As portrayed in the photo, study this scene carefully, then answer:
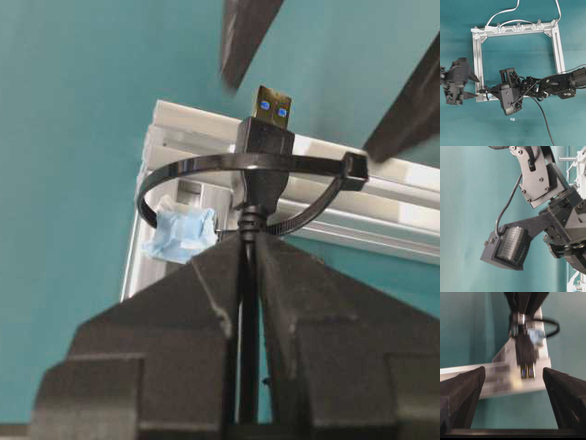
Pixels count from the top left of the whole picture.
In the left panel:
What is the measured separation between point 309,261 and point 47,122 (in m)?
0.14

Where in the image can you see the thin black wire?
(250, 330)

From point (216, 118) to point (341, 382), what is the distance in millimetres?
146

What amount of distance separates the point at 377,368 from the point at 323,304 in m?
0.02

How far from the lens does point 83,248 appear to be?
0.696 feet

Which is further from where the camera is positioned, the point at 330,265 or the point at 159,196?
the point at 330,265

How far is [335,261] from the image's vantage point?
238 millimetres

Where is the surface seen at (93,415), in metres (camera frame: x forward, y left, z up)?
(0.078, 0.016, -0.026)

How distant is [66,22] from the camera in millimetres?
242

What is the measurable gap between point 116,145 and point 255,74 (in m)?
0.07

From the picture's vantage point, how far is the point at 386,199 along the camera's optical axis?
8.61 inches

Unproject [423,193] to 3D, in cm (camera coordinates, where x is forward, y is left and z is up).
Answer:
(22.5, -7.7, 1.0)

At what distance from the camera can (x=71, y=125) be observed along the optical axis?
22.7 centimetres

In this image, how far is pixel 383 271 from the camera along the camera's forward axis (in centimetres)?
24.2

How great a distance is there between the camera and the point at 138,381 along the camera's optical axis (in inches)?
3.07

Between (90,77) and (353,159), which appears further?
(90,77)

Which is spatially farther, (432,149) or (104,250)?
(432,149)

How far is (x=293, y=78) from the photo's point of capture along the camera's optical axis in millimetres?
263
